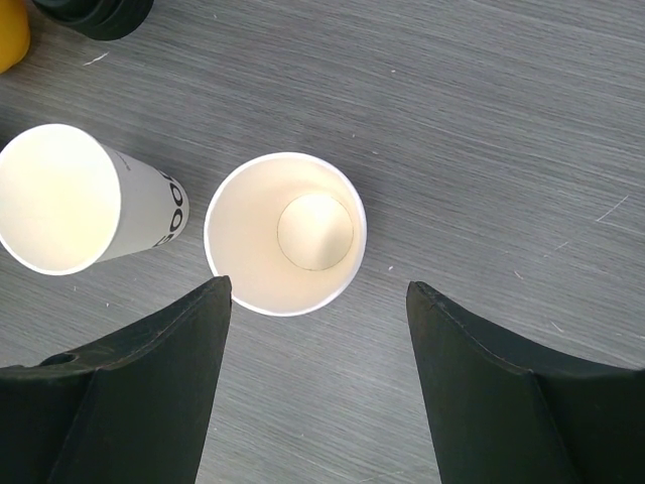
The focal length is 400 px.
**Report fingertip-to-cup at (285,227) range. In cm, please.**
Approximately 16.9 centimeters.

